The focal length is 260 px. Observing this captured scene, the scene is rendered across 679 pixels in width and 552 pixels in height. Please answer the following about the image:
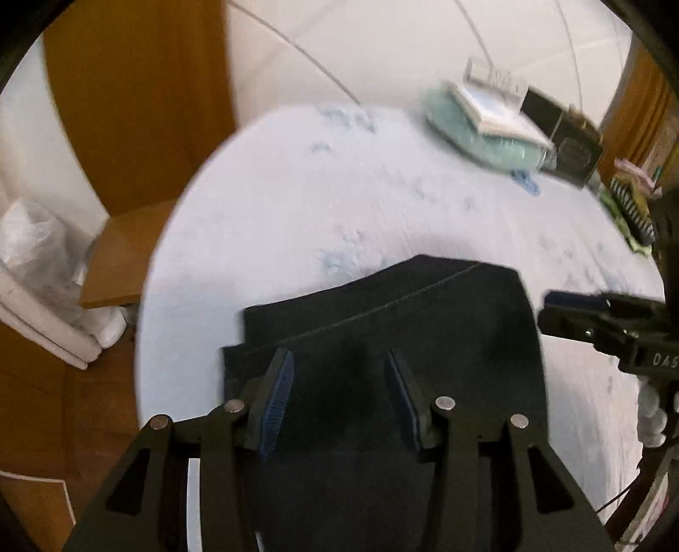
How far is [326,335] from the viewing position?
0.580 ft

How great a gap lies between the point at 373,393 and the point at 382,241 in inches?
6.25

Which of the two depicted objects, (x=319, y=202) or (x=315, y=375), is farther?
(x=319, y=202)

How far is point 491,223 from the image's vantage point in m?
0.30

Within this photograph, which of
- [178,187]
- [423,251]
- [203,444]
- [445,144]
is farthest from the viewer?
[178,187]

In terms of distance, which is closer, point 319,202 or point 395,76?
point 319,202

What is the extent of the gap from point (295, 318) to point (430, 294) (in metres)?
0.10

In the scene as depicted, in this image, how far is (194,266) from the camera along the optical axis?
0.763ft

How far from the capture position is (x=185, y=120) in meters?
0.48

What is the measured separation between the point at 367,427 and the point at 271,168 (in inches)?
12.49

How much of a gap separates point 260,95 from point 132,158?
415mm

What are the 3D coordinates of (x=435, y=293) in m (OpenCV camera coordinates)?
(0.076, 0.005, 0.191)

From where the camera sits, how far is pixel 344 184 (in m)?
0.31

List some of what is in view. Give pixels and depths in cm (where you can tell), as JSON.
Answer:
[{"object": "folded dark navy garment", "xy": [395, 331], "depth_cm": 17.7}, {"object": "black box", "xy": [565, 140]}, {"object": "round white table", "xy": [361, 204], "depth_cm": 28.9}]

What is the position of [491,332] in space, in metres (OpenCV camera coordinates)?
(0.120, 0.035, 0.175)

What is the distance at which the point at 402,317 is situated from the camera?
0.18 metres

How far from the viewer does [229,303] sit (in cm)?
21.6

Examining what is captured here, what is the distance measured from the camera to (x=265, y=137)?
360 millimetres
